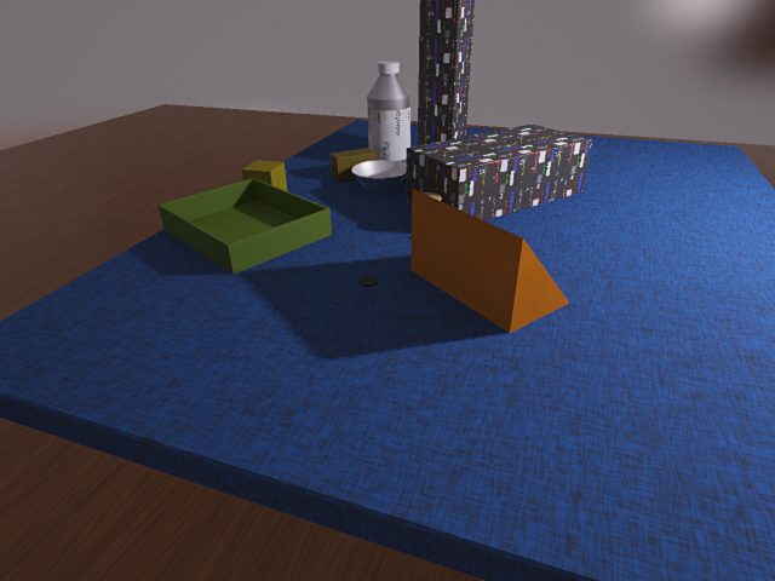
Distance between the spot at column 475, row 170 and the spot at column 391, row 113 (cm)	23.2
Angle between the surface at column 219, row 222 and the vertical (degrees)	90
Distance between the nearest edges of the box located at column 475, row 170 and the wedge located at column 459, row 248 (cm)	5.5
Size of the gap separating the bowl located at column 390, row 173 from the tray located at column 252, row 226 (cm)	11.4
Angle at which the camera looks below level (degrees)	31
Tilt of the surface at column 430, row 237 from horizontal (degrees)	90
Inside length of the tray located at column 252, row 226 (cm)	15.3
